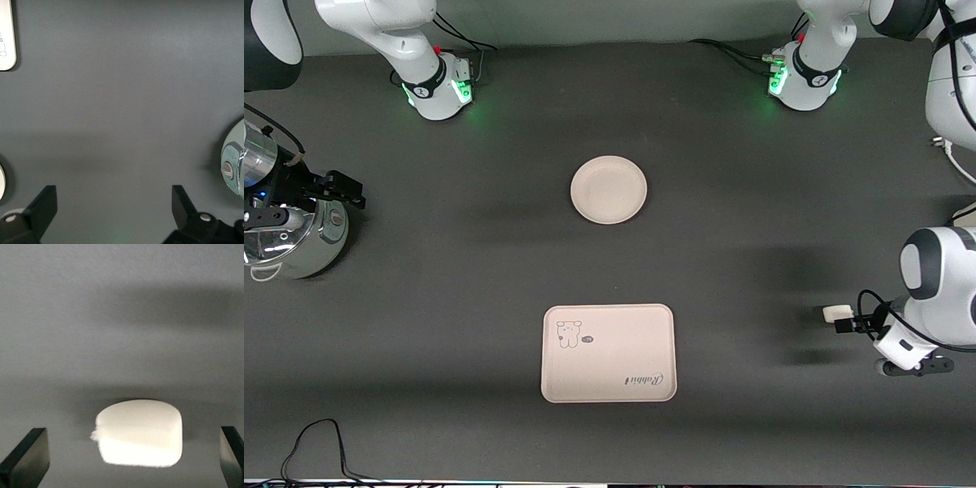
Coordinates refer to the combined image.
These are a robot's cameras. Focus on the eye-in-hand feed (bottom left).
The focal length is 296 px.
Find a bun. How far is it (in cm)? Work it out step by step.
Position in the image: (140, 432)
Edges: (136, 400), (136, 465)
Span in the image = 465 - 400 = 65 px
True span ≈ 4.7 cm
Depth = focal length * true span / span in the image = 296 * 4.7 / 65 = 21.4 cm
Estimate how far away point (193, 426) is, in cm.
24.7
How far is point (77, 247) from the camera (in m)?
0.209
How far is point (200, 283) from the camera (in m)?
0.217
